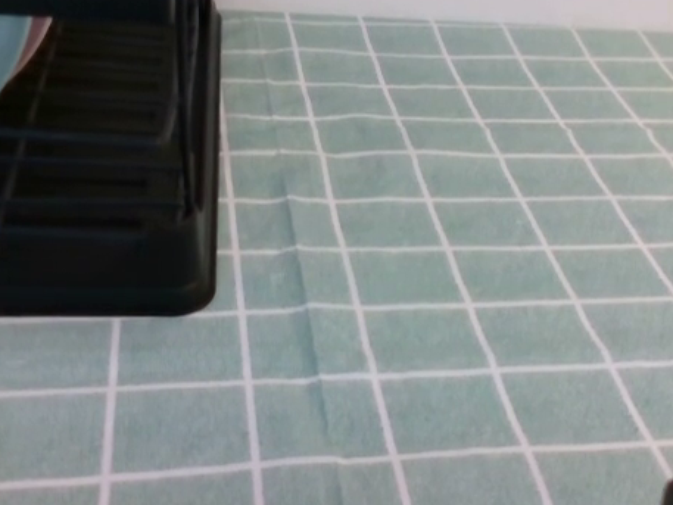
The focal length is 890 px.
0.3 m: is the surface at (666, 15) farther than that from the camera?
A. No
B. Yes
B. Yes
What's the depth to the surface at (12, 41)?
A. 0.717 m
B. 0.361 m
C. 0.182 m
B. 0.361 m
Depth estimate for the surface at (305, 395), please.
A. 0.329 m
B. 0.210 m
A. 0.329 m
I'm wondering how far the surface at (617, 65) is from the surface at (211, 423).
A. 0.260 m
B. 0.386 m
B. 0.386 m
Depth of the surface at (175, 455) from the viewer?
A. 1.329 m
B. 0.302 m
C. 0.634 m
B. 0.302 m
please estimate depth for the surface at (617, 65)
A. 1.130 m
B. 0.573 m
B. 0.573 m
